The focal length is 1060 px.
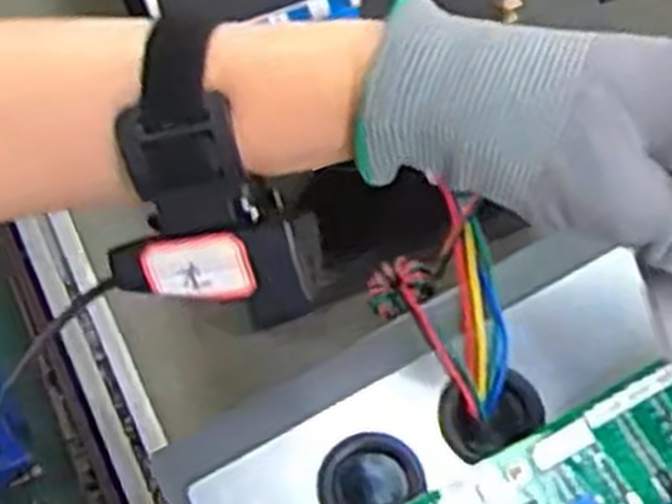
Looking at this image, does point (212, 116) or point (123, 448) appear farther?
point (123, 448)

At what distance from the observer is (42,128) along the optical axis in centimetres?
33.5

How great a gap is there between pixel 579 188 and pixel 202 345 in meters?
0.429

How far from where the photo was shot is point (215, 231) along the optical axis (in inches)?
14.16

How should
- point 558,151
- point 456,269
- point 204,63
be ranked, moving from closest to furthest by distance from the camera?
point 558,151 → point 204,63 → point 456,269

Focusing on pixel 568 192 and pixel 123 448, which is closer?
pixel 568 192

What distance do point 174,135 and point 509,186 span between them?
103 millimetres

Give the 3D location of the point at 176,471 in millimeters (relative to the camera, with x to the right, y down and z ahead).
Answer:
(-63, 87, 420)

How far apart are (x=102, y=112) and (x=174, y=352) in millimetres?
372

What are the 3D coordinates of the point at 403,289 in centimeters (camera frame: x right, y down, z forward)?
(2.9, 1.6, 45.8)

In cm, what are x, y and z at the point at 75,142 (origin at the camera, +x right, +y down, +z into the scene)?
(-8.3, -3.5, 33.7)

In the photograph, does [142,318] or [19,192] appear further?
[142,318]

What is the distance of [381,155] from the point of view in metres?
0.328

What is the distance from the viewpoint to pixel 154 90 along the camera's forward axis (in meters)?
0.326

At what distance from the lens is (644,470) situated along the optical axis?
0.395 meters

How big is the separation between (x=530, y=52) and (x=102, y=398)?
1.635 feet

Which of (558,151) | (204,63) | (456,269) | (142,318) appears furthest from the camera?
(142,318)

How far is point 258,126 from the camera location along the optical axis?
0.332m

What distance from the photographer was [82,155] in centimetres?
33.9

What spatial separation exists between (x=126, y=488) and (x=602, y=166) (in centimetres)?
50.0

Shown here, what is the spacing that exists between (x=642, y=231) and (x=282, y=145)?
0.371 feet

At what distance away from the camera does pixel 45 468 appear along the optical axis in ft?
2.249

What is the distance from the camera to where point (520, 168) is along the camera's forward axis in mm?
303
